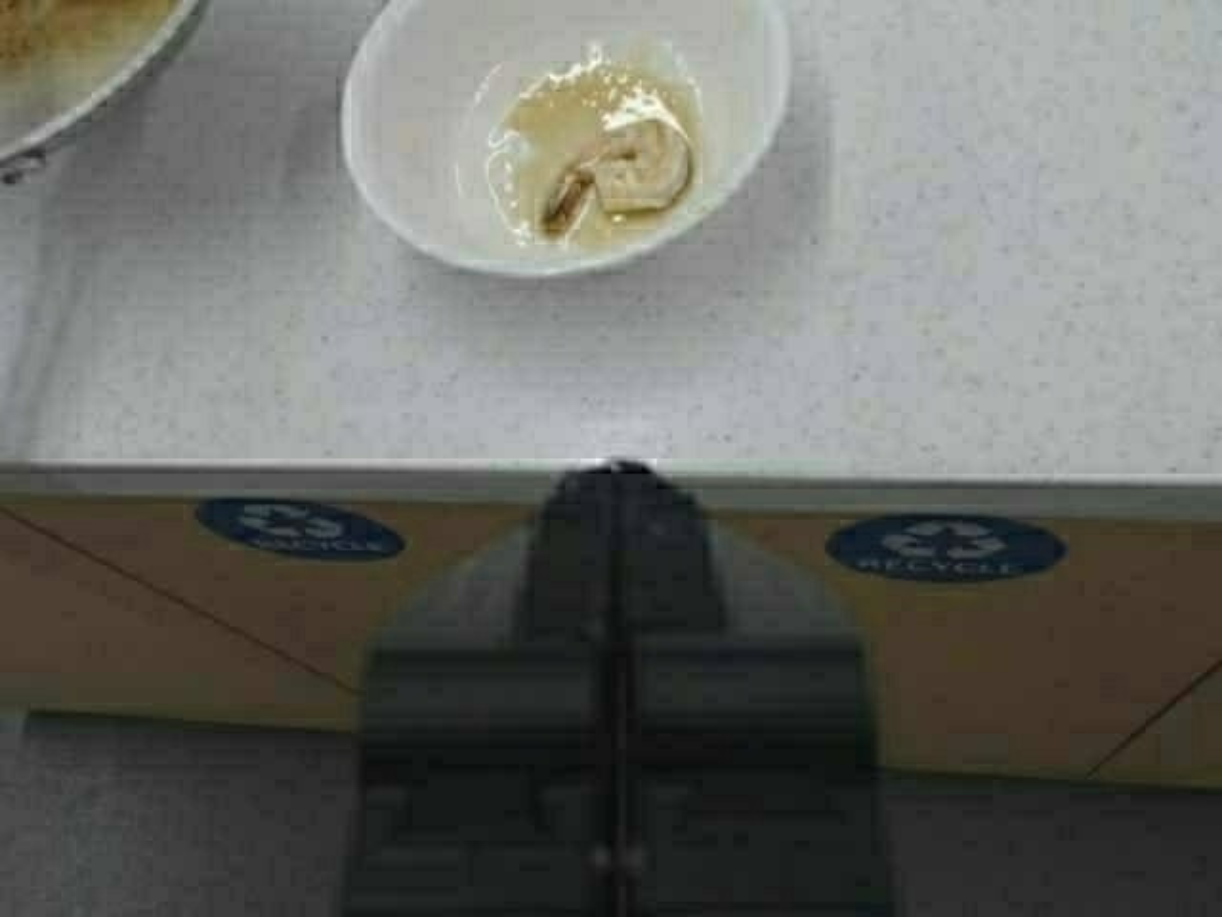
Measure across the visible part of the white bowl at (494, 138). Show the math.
Physical size ≈ 14.2 cm
Opposite edges: (344, 138), (774, 138)
Size in the image = 774 - 344 = 430 px
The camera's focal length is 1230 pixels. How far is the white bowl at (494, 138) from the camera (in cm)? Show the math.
Distance from the camera = focal length × physical size / size in the image = 1230 × 14.2 / 430 = 40.6 cm
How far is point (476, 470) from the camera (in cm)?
40.8
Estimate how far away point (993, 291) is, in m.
0.394
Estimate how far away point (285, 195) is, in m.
0.452
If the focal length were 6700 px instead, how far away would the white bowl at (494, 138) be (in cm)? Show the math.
Distance from the camera = focal length × physical size / size in the image = 6700 × 14.2 / 430 = 221.3 cm
